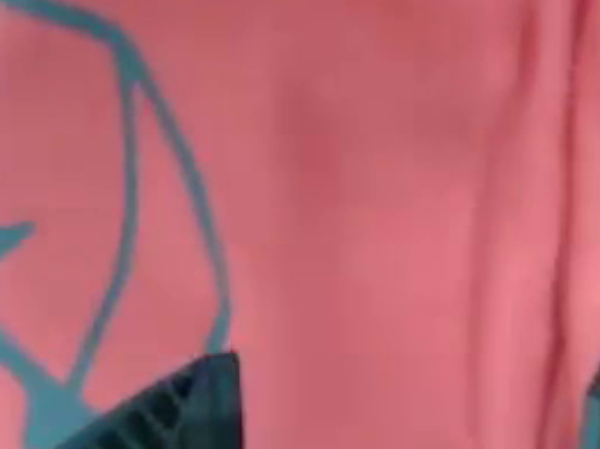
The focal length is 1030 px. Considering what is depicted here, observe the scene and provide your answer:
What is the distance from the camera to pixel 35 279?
16.5 cm

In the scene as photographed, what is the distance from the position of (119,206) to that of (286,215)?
28mm

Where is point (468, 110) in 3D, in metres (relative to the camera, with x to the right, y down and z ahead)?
(0.027, -0.018, 0.166)

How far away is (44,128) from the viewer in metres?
0.170

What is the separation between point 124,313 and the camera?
0.541 ft

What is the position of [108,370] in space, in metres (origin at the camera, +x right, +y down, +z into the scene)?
(-0.031, 0.023, 0.164)

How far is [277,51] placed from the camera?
16.7 cm

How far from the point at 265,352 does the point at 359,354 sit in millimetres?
16

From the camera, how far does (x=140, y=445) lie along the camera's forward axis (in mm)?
113

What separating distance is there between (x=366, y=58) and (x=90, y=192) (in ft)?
0.166

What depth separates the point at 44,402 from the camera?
165 mm

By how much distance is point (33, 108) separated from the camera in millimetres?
169

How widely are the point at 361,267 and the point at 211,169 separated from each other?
3.0 cm

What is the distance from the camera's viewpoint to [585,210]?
0.533 feet

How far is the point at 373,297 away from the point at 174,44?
0.053 meters

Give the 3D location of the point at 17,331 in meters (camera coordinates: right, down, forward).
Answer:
(-0.045, 0.017, 0.164)

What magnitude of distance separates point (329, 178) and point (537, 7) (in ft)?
0.140

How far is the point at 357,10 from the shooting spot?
0.541 ft
